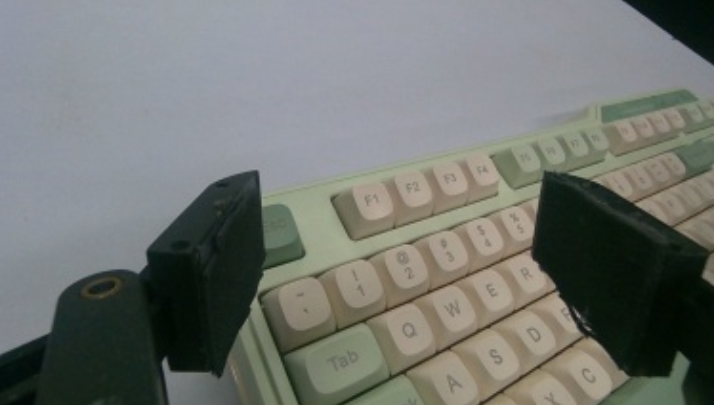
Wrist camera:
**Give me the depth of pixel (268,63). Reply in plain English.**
Around 24.7 centimeters.

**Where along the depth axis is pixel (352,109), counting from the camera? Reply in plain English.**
It's roughly 24.1 centimeters from the lens.

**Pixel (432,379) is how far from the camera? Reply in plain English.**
The camera is 12.3 centimeters from pixel (432,379).

